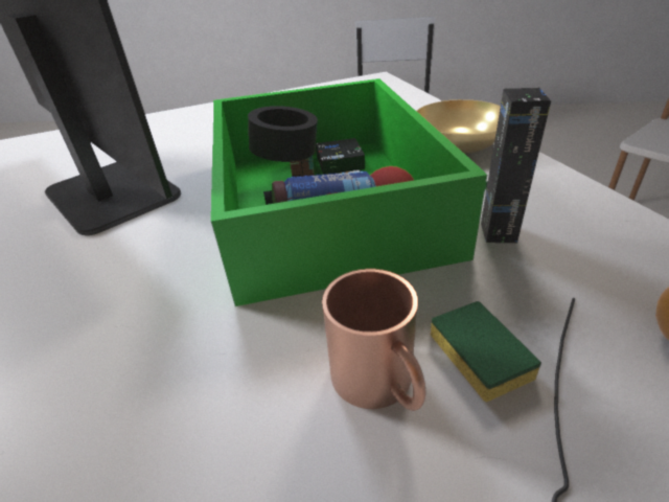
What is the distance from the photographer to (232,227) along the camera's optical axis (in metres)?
0.443

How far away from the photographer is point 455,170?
0.520 meters

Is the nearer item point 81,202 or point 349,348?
point 349,348

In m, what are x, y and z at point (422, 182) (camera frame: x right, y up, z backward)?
(0.096, 0.074, -0.469)

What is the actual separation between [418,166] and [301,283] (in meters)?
0.265

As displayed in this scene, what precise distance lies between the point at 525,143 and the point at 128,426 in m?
0.498

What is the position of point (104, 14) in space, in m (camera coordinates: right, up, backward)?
(-0.211, 0.217, -0.396)

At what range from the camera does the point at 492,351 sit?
0.399 m

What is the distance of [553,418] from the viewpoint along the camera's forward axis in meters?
0.370

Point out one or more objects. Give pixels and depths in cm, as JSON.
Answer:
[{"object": "bowl", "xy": [464, 122], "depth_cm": 85.6}, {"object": "monitor", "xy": [89, 110], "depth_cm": 59.0}, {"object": "mug", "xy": [373, 355], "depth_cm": 34.3}, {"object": "box", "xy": [340, 156], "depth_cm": 74.3}]

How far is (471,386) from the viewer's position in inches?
15.67

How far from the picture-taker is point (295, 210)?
448 mm

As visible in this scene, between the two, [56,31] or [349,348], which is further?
[56,31]

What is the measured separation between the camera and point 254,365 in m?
0.436

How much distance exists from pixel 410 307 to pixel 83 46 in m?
0.457

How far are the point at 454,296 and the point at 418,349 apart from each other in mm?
92

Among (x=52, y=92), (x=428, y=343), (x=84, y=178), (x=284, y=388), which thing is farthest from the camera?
(x=84, y=178)

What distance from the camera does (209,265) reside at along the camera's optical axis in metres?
0.573
